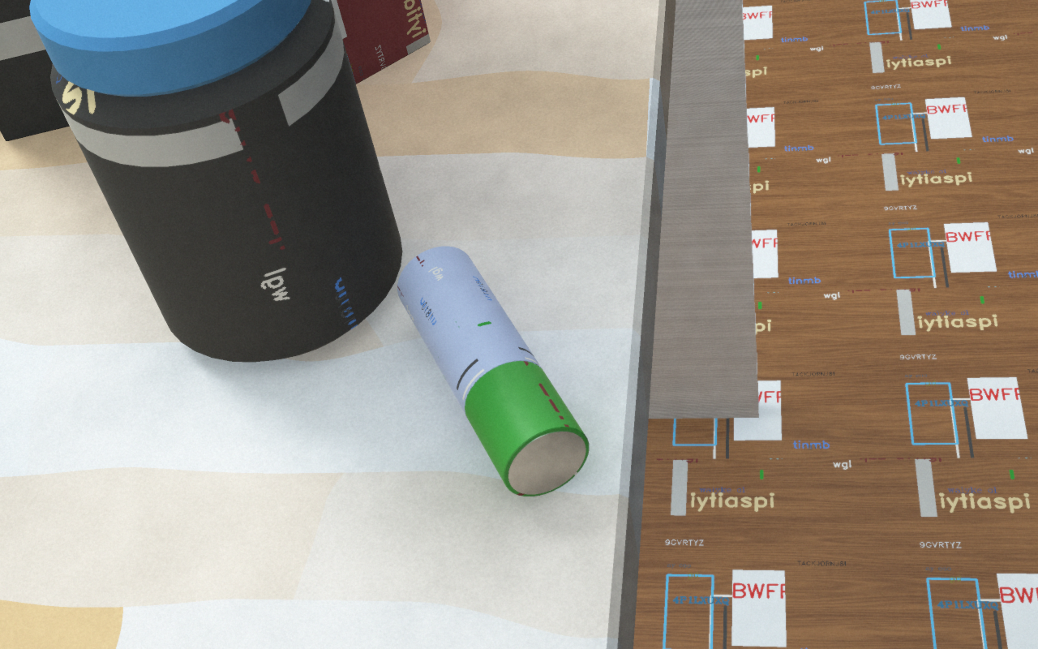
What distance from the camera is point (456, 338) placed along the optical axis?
31.4 cm

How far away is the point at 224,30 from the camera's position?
0.911ft

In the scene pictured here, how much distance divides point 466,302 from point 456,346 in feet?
0.043

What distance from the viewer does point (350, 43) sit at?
41.9cm

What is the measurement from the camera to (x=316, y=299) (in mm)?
329

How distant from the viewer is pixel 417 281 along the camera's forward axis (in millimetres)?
331

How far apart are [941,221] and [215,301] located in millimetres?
1459

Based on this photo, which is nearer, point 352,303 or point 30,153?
point 352,303

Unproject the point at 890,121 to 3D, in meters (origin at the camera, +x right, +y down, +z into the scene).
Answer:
(0.502, -0.274, 1.797)

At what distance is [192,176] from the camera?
0.295 metres

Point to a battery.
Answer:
[492, 373]

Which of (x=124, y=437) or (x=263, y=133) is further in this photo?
(x=124, y=437)

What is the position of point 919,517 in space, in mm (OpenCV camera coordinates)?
(408, 196, 1355)

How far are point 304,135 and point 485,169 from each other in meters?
0.095

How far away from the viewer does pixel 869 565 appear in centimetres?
132.5

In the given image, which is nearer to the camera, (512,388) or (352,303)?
(512,388)

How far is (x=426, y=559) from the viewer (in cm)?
29.5
